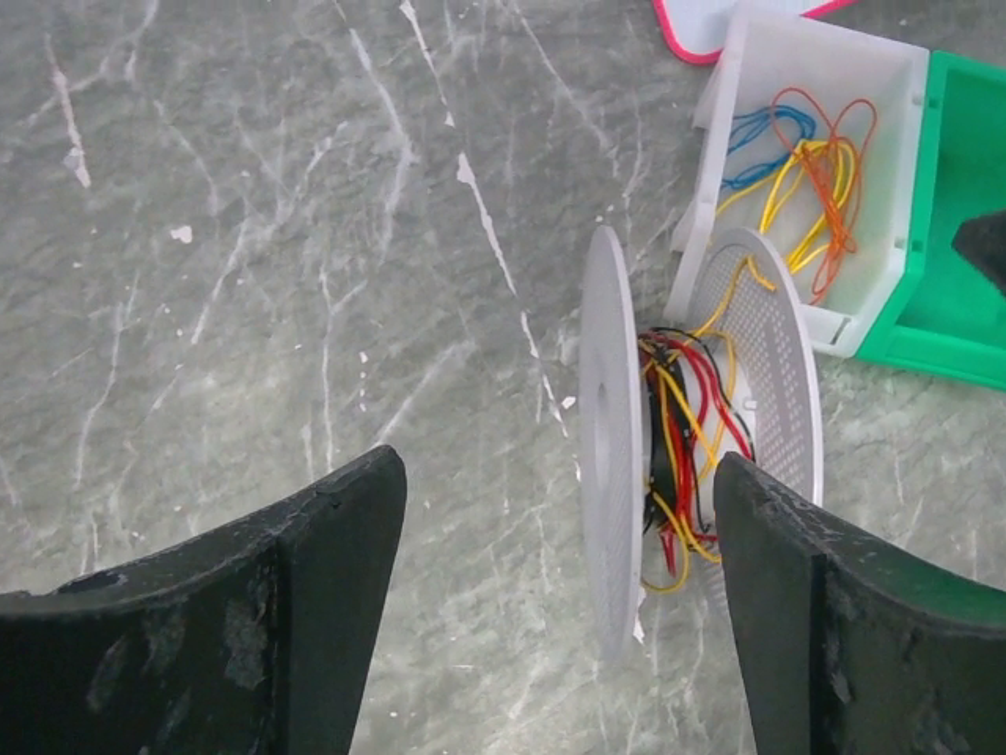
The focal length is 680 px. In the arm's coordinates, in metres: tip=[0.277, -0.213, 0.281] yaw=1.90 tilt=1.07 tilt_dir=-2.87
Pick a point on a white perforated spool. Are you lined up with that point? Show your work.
White perforated spool: pixel (761, 323)
Spot straight below the gripper: (527, 490)
Error right in the image ≈ 0.091 m
Error up in the image ≈ 0.066 m
Image right, in the arm's axes = (cos(yaw), sin(yaw)) = (cos(1.90), sin(1.90)) = (-0.323, 0.946)
Image up, in the arm's axes = (-sin(yaw), cos(yaw)) = (-0.946, -0.323)
Move = error right × image right + error up × image up = 0.091 × (-0.323, 0.946) + 0.066 × (-0.946, -0.323) = (-0.092, 0.065) m
Goal = tip + move = (0.277, -0.213) + (-0.092, 0.065) = (0.185, -0.148) m
Length of the move = √((-0.092)² + 0.065²) = 0.113 m
Lined up (within 0.02 m)? 0.113 ≥ 0.02, so no
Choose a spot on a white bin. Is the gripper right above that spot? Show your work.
White bin: pixel (844, 63)
Spot straight below the gripper: (527, 490)
Error right in the image ≈ 0.184 m
Error up in the image ≈ 0.257 m
Image right, in the arm's axes = (cos(yaw), sin(yaw)) = (cos(1.90), sin(1.90)) = (-0.323, 0.946)
Image up, in the arm's axes = (-sin(yaw), cos(yaw)) = (-0.946, -0.323)
Move = error right × image right + error up × image up = 0.184 × (-0.323, 0.946) + 0.257 × (-0.946, -0.323) = (-0.303, 0.091) m
Goal = tip + move = (0.277, -0.213) + (-0.303, 0.091) = (-0.026, -0.122) m
Length of the move = √((-0.303)² + 0.091²) = 0.316 m
Lined up (within 0.02 m)? 0.316 ≥ 0.02, so no
